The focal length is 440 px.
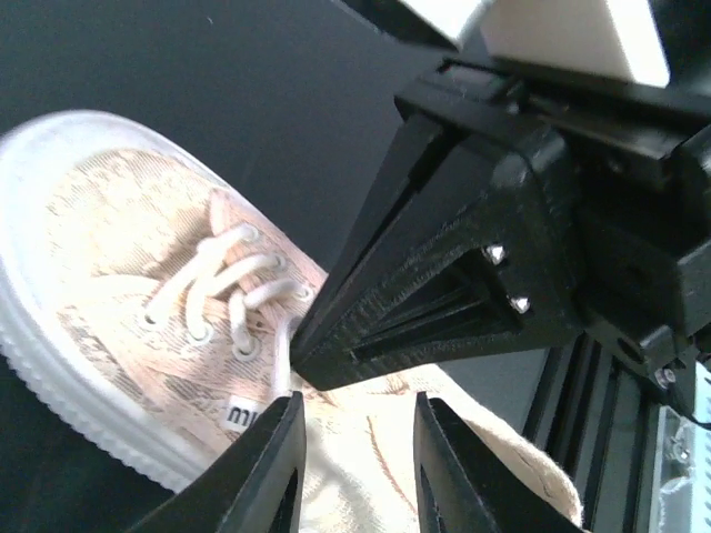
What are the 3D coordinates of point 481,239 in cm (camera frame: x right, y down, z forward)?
(2.8, -0.7, 9.7)

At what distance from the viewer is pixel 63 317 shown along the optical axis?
129mm

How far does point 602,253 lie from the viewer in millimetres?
99

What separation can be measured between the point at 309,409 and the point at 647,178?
0.341ft

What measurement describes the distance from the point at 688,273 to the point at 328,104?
0.842ft

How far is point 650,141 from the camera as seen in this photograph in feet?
0.26

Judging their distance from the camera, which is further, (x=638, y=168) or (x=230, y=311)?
(x=230, y=311)

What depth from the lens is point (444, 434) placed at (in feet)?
0.24

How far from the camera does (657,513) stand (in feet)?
0.84

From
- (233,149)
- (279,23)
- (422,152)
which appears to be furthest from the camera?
(279,23)

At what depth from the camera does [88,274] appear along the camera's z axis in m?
0.14

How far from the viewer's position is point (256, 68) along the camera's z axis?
0.28 meters

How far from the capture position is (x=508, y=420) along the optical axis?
0.806ft

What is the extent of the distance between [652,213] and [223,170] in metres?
0.20

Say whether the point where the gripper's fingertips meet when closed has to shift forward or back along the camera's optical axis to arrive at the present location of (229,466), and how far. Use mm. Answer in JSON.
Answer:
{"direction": "back", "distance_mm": 34}

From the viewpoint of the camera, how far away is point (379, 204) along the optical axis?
120 millimetres

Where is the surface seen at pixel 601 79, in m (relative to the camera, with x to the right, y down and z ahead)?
(0.052, -0.041, 0.092)

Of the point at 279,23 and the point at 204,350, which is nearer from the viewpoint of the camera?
the point at 204,350

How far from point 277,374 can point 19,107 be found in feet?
0.61

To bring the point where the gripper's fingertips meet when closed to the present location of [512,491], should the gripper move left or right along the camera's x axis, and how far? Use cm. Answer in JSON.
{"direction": "right", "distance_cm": 2.0}

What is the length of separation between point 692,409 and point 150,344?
0.35 meters

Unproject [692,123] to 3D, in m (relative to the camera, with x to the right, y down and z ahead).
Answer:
(0.057, -0.025, 0.073)

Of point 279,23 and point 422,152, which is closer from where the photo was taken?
point 422,152

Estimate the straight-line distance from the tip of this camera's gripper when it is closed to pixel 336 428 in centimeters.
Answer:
4.1

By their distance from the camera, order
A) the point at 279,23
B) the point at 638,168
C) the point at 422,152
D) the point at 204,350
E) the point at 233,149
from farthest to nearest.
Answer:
the point at 279,23 > the point at 233,149 > the point at 204,350 > the point at 422,152 > the point at 638,168

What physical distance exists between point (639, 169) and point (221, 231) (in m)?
0.13

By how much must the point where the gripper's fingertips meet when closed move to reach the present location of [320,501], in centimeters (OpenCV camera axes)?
(-1.1, 3.5, 3.2)
